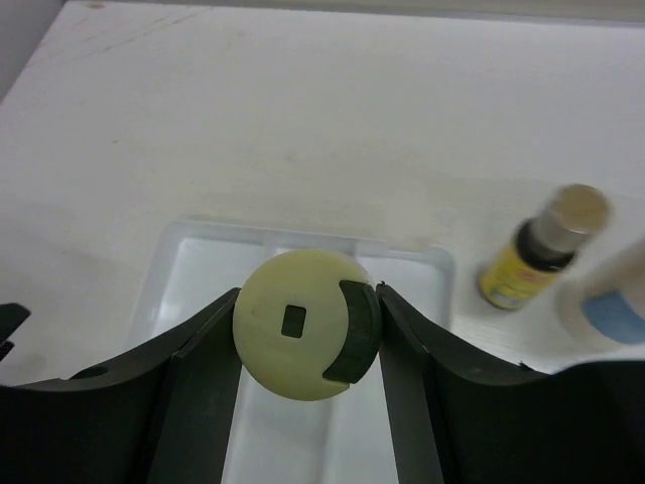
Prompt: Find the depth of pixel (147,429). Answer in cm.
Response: 6.9 cm.

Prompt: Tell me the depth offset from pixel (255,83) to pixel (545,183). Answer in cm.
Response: -10.1 cm.

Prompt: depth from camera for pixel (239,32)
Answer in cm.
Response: 49.9 cm.

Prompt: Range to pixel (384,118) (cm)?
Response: 41.5 cm.

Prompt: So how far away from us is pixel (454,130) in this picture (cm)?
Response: 39.7 cm.

